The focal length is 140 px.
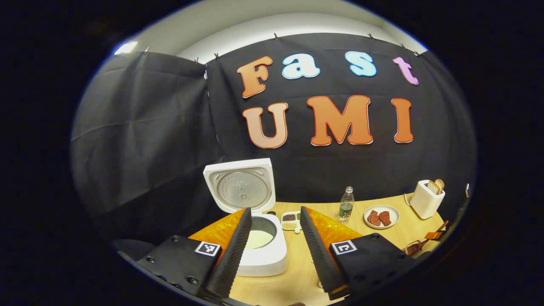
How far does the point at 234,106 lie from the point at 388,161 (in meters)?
1.112

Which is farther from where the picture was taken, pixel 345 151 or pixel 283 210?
pixel 283 210

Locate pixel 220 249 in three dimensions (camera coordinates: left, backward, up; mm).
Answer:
(33, -62, -67)

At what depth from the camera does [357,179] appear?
2.160 feet

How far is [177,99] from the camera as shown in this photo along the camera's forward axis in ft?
2.257

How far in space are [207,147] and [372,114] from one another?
1.122m

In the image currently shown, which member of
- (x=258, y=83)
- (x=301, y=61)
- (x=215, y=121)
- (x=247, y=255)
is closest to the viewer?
(x=247, y=255)

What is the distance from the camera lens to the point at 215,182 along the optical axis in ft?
1.510

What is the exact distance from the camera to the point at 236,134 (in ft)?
3.379

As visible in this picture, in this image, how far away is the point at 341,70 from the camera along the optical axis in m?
0.561

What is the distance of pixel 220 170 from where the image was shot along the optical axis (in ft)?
1.381

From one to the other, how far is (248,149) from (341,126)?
68.4cm

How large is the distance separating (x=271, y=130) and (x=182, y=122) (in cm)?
60.6

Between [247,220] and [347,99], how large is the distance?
0.766 metres

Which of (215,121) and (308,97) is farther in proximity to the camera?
(215,121)

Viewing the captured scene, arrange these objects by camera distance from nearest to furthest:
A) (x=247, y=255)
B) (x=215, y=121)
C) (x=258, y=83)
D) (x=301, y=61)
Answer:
(x=247, y=255), (x=301, y=61), (x=258, y=83), (x=215, y=121)

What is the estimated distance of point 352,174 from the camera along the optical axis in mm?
666

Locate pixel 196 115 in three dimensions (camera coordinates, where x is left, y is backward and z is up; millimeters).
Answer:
(568, -859, 339)

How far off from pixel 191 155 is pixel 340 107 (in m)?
0.975

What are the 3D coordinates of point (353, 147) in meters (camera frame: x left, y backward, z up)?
(-0.436, -0.637, 0.052)

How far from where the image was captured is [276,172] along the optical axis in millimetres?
912

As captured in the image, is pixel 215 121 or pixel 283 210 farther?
pixel 215 121

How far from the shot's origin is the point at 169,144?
629 mm
